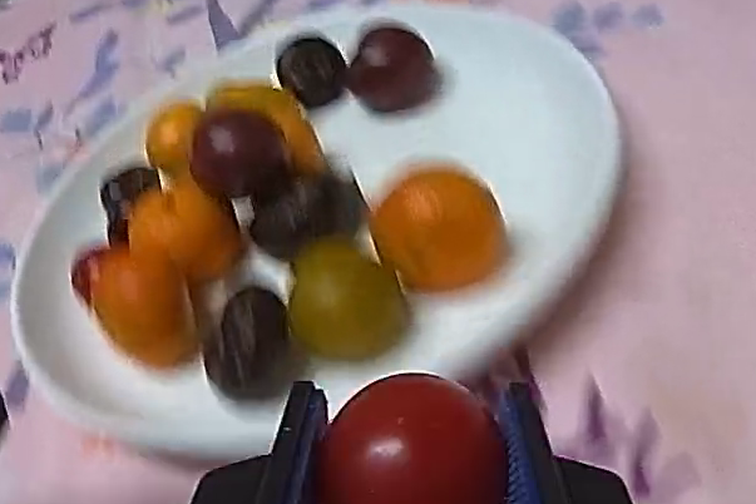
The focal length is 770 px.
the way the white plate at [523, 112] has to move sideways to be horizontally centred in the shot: left.
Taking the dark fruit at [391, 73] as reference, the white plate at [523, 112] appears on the right side in the photo.
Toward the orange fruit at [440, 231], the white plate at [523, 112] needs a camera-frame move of 37 millimetres left, 47 millimetres down and 79 millimetres back.
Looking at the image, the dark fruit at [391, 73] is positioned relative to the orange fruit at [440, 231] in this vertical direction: up.
